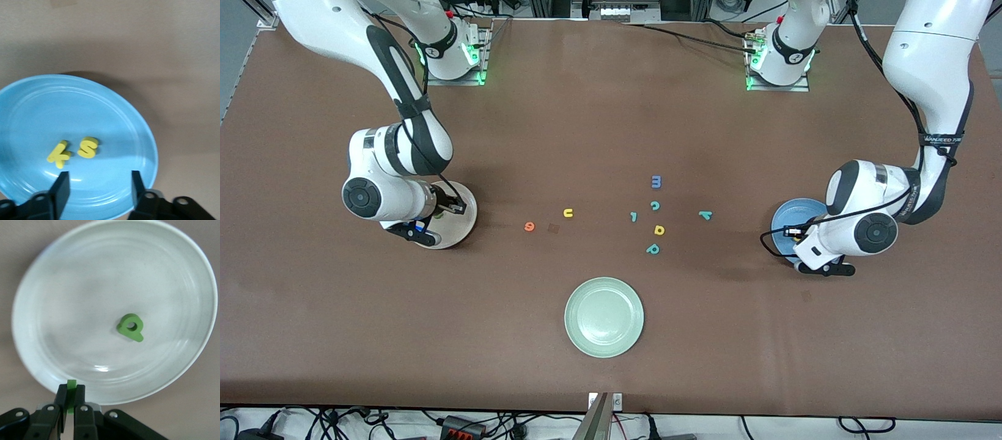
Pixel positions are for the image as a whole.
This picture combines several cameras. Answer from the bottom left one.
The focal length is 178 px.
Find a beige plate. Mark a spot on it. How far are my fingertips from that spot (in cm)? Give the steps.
Where the fingertips would meet: at (72, 395), depth ≈ 16.4 cm
Beige plate: at (74, 293), depth ≈ 17.2 cm
Forward = object depth - fingertip depth = 17.2 - 16.4 = 0.8 cm
Right of the fingertips ≈ 0.1 cm
Down from the fingertips ≈ -9.6 cm
Distance = √(forward² + right² + down²) = √(0.8² + 0.1² + (-9.6)²) = 9.6 cm
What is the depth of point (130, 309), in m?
0.184
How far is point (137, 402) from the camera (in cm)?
25.6
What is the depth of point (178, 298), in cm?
17.8
